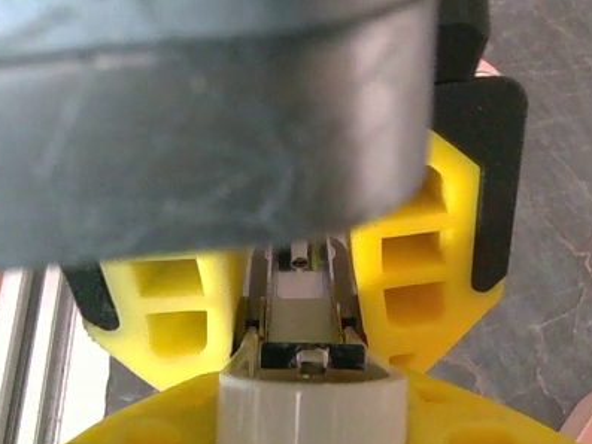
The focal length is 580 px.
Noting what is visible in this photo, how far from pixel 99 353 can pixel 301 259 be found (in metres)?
0.17

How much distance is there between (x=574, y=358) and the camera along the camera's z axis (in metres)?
0.28

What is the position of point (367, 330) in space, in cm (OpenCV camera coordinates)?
(1.3, 1.9, 10.5)

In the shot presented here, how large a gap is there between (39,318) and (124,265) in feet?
0.65

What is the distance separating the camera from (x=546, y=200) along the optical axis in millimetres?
320

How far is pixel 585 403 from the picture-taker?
0.26 meters

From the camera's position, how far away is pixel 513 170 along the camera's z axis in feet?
0.30

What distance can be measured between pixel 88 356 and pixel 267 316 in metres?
0.17

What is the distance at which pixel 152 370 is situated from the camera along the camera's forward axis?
4.30 inches

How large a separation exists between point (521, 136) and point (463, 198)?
0.01m

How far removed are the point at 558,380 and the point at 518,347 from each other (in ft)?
0.08

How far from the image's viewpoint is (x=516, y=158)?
90mm

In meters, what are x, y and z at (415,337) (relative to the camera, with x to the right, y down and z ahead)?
(0.022, 0.021, 0.107)

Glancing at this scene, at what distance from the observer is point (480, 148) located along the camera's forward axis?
8.9 centimetres

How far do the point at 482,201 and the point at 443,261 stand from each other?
0.043 feet

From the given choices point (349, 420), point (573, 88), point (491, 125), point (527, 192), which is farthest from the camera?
point (573, 88)

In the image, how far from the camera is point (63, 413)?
0.828 ft

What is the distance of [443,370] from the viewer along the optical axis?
10.83 inches

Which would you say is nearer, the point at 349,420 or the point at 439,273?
the point at 349,420

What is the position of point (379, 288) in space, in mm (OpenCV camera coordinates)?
(14, 11, 101)

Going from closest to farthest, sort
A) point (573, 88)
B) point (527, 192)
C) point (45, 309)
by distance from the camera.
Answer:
point (45, 309) < point (527, 192) < point (573, 88)

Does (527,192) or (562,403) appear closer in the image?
(562,403)

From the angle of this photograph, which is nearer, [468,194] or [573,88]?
[468,194]
